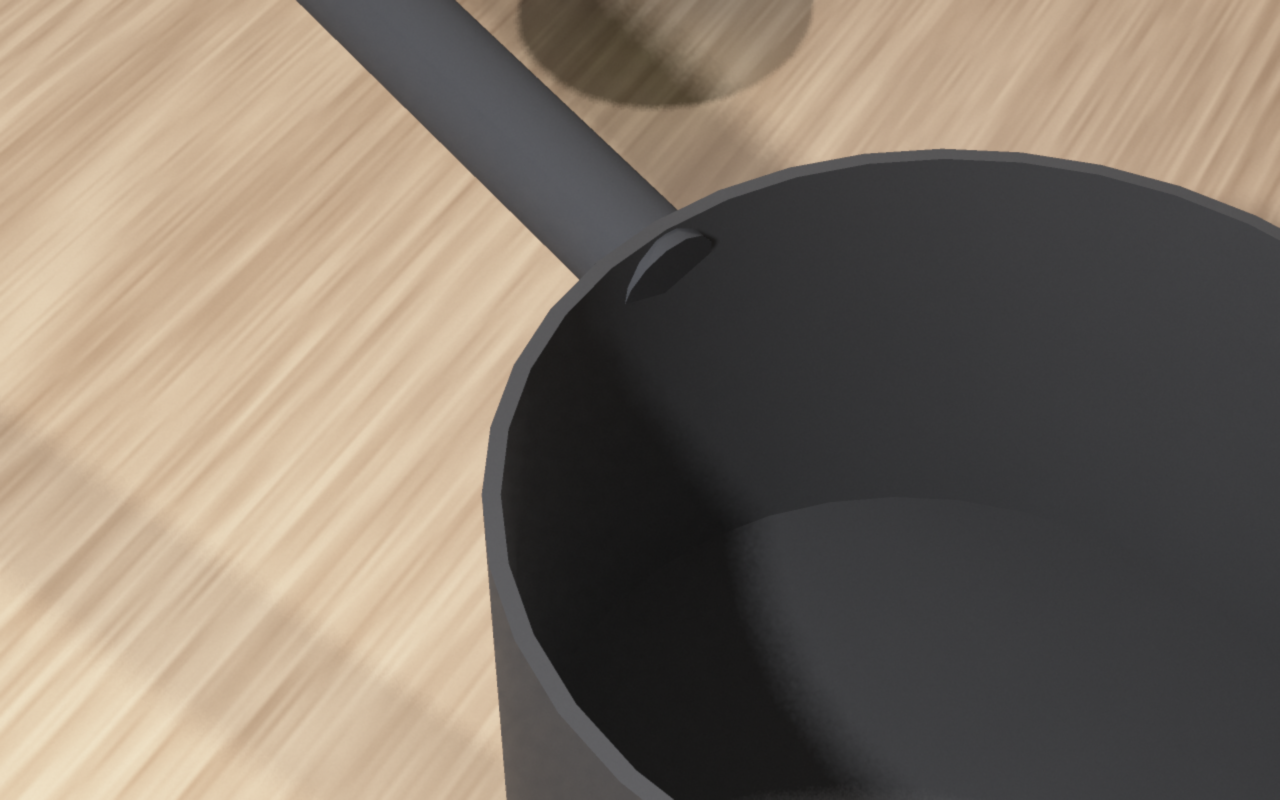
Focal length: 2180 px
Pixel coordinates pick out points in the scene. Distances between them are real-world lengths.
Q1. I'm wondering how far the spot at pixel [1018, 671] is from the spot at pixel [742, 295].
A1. I get 0.10 meters.

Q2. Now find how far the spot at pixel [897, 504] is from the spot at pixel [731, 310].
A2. It comes to 0.07 meters.

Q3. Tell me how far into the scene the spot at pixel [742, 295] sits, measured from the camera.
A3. Close to 0.41 meters.

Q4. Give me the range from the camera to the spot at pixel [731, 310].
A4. The spot at pixel [731, 310] sits about 0.42 meters away.

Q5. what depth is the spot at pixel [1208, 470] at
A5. Estimated at 0.43 meters.

